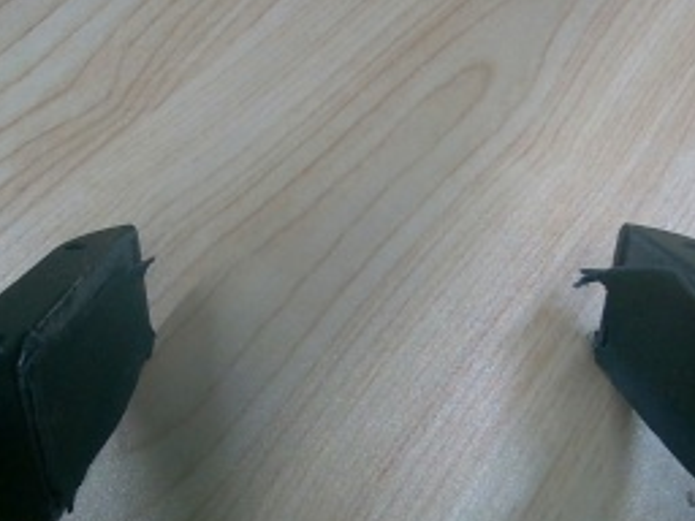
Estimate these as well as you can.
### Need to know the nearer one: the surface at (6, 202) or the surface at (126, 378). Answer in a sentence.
Comparing the surface at (6, 202) with the surface at (126, 378), the nearer to the camera is the surface at (126, 378).

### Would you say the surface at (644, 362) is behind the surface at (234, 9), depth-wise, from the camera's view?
No.

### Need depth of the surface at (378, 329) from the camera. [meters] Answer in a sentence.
The distance from the camera to the surface at (378, 329) comes out to 0.106 metres.

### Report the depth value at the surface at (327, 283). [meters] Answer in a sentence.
The distance from the camera to the surface at (327, 283) is 0.110 metres.

